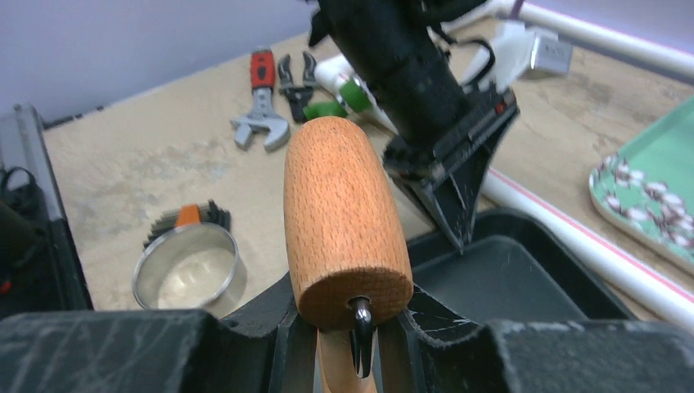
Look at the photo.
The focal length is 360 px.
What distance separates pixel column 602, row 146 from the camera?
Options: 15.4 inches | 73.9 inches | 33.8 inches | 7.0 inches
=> 15.4 inches
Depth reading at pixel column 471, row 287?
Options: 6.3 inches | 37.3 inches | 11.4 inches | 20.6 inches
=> 11.4 inches
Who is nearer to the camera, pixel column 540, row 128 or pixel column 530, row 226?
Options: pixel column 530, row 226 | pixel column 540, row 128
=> pixel column 530, row 226
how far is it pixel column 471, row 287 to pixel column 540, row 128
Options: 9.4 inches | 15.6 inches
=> 9.4 inches
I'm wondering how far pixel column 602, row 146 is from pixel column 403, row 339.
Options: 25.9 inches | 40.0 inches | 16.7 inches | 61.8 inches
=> 16.7 inches
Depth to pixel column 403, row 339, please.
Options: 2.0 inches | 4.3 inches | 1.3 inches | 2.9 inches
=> 2.9 inches
